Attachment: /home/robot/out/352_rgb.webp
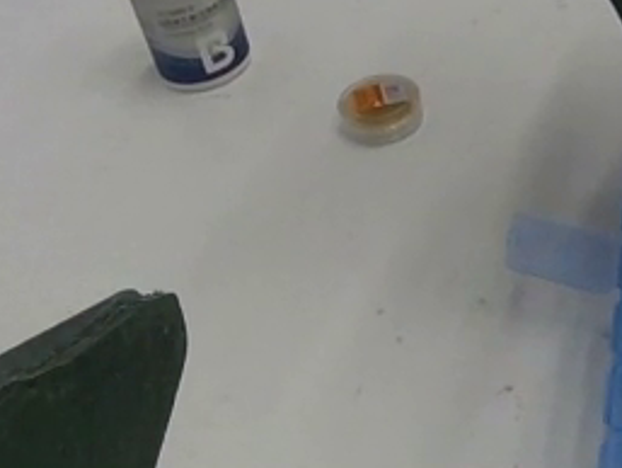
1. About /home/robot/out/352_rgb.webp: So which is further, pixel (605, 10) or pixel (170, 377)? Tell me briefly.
pixel (605, 10)
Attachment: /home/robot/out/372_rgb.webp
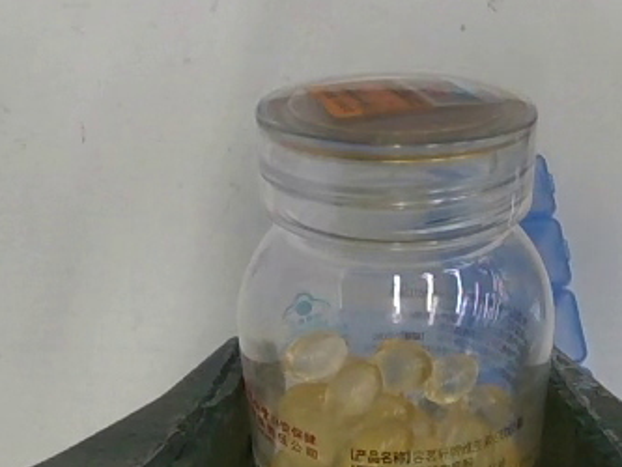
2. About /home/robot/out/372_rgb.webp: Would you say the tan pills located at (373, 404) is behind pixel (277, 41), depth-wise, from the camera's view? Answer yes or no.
No
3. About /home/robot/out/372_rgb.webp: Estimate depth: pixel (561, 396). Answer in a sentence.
The depth is 10.9 centimetres.
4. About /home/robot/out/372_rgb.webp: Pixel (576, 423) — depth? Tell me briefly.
Depth: 9.9 centimetres.
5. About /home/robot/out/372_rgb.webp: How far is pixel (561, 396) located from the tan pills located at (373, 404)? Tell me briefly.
Approximately 3.1 centimetres.
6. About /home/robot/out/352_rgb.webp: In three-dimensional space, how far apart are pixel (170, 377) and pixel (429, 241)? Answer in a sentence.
My estimate is 25.0 centimetres.
